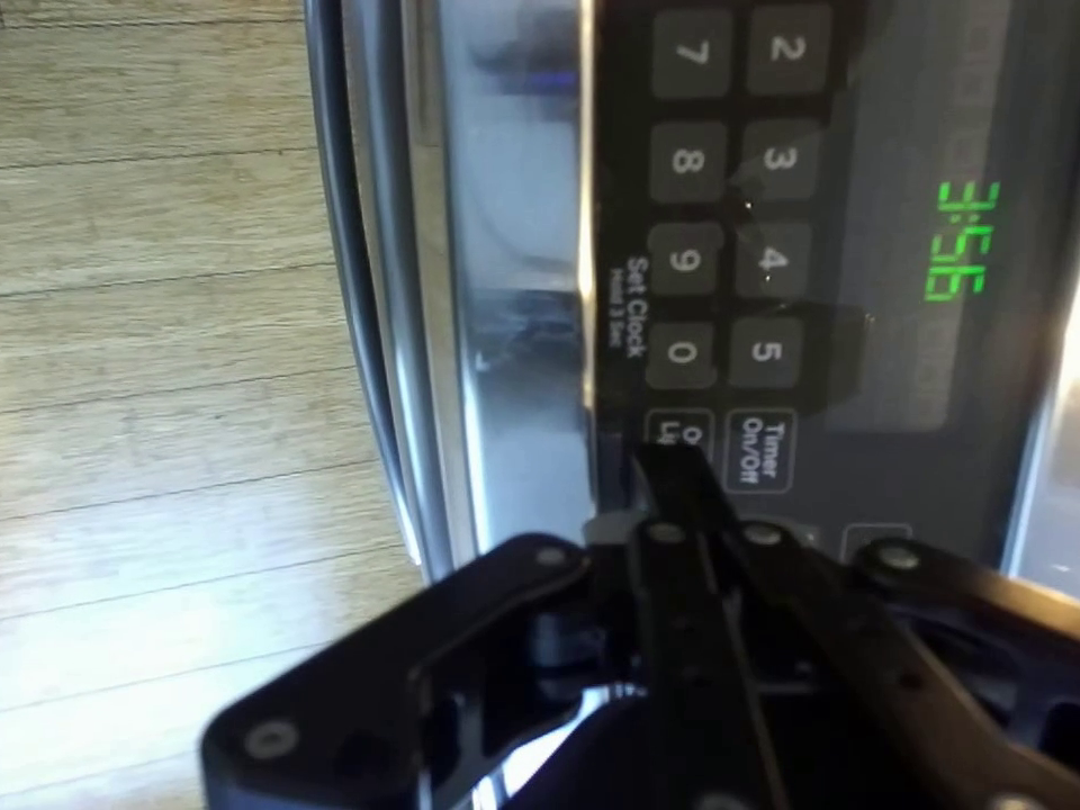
- How far does the camera sit from the button seen at 789,43? Measure in centimetres.
= 14.9
- Quick check: width of the green clock display? Measure in centimetres.
= 1.2
- What is the true length of the green clock display, not its size in pixels? Measure in centimetres.
= 2.3
